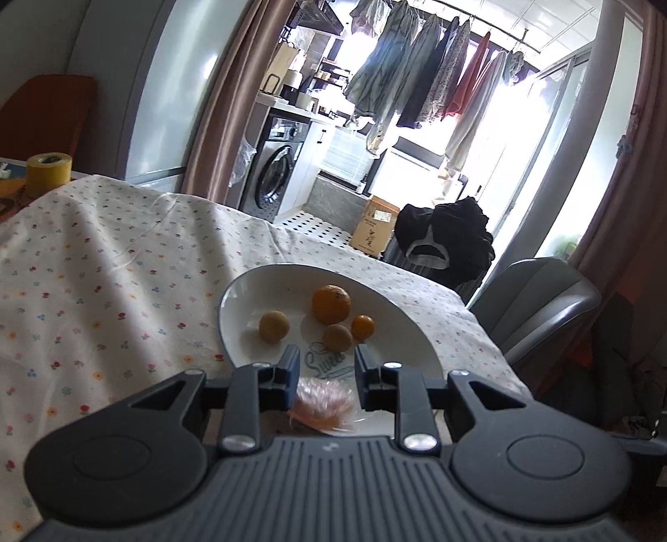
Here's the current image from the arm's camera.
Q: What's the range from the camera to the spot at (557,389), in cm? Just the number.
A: 103.9
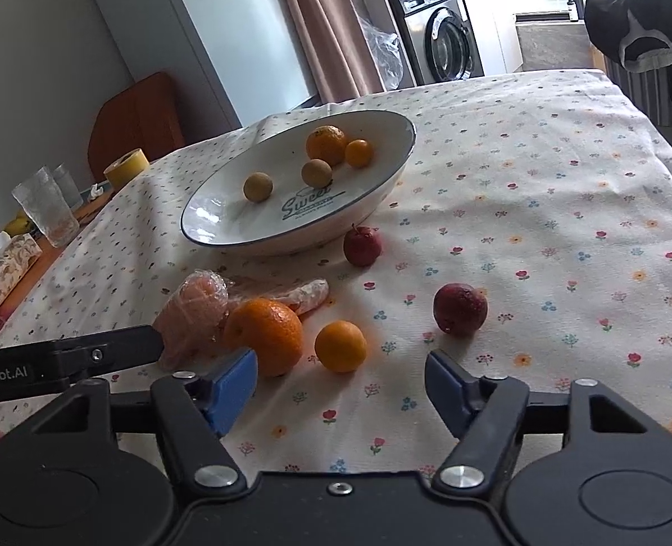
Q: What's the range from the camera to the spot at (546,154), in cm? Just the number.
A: 28.1
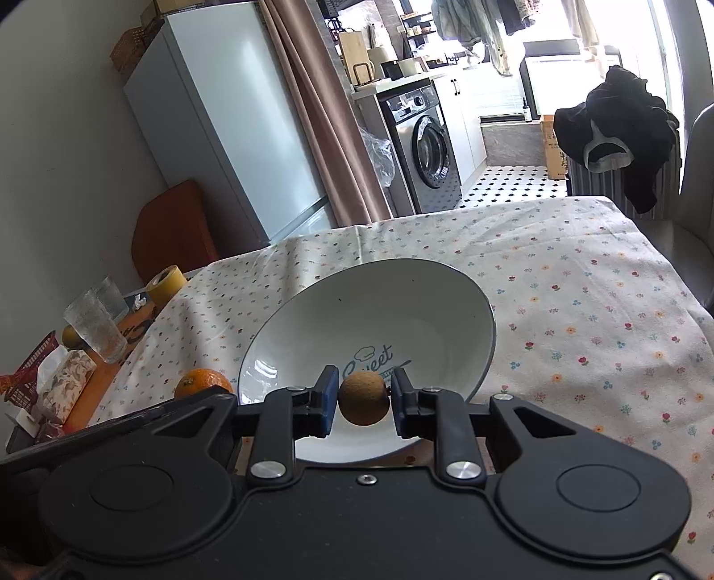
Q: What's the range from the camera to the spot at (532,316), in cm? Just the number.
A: 25.0
